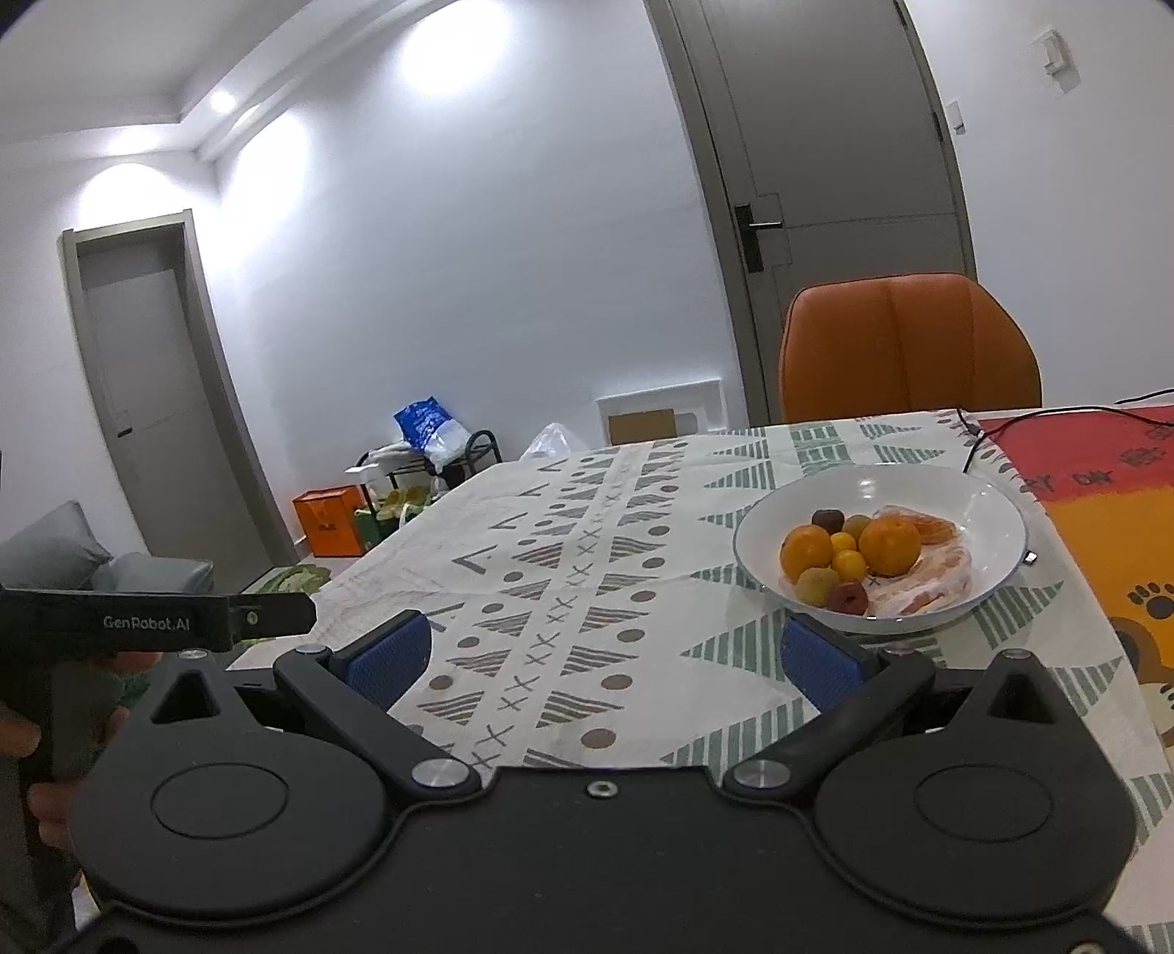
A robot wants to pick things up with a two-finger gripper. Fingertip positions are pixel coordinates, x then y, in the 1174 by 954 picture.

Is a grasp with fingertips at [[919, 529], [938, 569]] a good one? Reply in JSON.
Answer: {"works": false, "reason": "misses"}

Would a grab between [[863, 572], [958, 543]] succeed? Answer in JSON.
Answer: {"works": false, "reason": "slips"}

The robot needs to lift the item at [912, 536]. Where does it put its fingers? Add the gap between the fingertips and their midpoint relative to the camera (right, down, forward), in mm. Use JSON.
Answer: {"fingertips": [[836, 530], [950, 560]], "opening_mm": 86, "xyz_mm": [193, 40, 329]}

